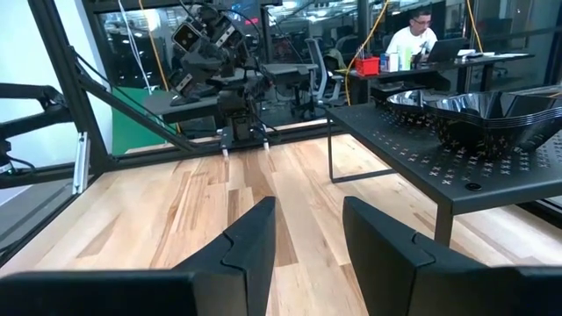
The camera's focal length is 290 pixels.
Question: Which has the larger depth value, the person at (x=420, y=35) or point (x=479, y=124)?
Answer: person at (x=420, y=35)

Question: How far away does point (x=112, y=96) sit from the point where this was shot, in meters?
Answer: 0.651

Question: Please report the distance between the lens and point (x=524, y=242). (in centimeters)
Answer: 33.3

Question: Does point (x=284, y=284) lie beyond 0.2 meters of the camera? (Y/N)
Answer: Y.

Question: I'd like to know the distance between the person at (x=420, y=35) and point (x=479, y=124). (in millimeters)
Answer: 2827

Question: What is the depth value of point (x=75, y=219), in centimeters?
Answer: 50.0

